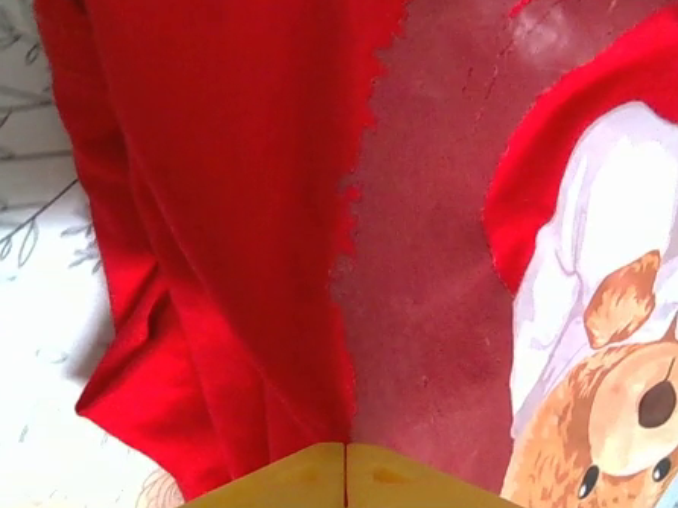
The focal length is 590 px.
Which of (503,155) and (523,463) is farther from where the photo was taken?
(523,463)

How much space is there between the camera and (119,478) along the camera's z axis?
0.453 feet

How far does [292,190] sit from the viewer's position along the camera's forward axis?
102 millimetres

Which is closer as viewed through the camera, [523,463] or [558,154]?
[558,154]

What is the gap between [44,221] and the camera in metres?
0.115

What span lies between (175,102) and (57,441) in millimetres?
80

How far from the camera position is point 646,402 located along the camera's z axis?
0.162 metres

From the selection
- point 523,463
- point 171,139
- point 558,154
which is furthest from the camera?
point 523,463

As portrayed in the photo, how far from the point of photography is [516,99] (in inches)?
4.40

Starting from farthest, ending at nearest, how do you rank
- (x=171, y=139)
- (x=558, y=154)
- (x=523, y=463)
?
(x=523, y=463), (x=558, y=154), (x=171, y=139)

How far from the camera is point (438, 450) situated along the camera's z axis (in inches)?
4.63

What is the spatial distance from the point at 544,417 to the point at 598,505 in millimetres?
47

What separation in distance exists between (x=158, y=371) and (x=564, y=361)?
0.093 m

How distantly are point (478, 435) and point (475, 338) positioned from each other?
0.074 feet

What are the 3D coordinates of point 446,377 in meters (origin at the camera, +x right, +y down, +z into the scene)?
(0.021, 0.024, 0.116)

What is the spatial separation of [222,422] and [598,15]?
111 millimetres

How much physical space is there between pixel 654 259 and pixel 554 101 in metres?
0.055

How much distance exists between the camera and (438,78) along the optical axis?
0.105 meters

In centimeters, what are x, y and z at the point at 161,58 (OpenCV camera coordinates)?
(-2.9, -3.2, 9.7)

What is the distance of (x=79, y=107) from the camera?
0.109 meters

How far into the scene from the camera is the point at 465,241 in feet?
0.371

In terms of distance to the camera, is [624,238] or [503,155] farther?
[624,238]

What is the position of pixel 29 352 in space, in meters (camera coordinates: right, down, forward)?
(-0.063, 0.020, 0.120)
